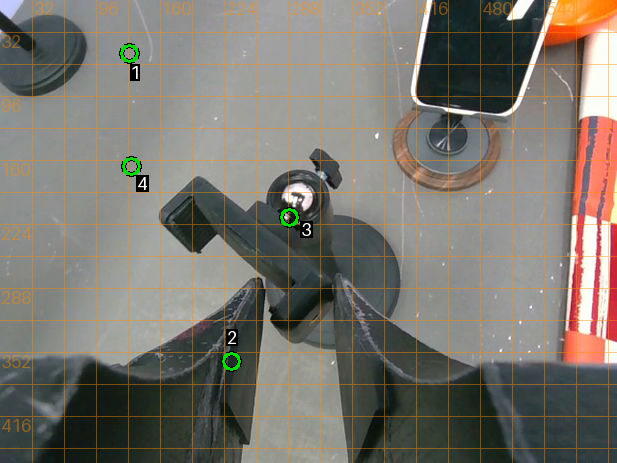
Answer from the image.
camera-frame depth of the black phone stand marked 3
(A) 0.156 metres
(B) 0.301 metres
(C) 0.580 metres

A

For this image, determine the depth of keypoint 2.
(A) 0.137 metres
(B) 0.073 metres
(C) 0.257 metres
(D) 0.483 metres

B

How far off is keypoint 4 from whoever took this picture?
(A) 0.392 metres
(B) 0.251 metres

A

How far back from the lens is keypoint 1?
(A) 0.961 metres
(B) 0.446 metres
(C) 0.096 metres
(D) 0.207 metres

B

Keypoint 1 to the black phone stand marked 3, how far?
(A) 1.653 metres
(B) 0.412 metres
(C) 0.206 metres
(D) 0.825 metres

B

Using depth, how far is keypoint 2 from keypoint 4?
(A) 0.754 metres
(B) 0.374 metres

B

